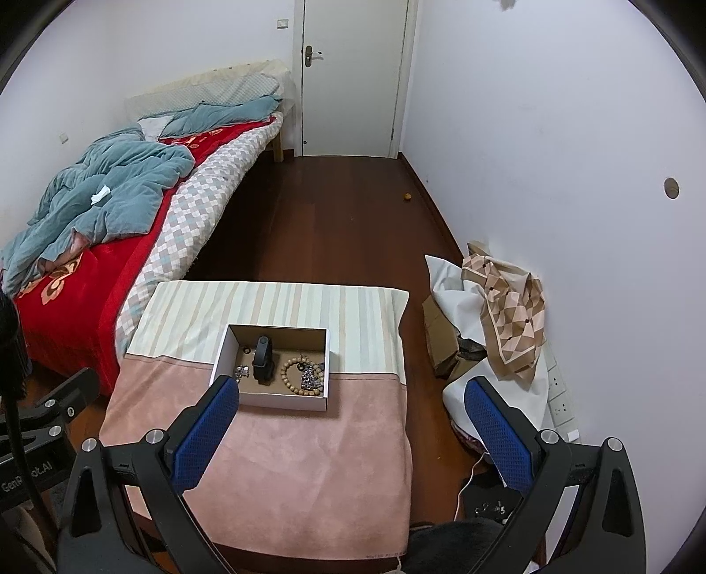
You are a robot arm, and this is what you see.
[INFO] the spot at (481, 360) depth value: 29.0 inches
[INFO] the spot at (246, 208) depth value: 60.1 inches
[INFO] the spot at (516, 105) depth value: 25.0 inches
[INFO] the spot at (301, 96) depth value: 66.2 inches
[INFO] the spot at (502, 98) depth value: 27.4 inches
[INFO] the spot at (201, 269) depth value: 46.0 inches
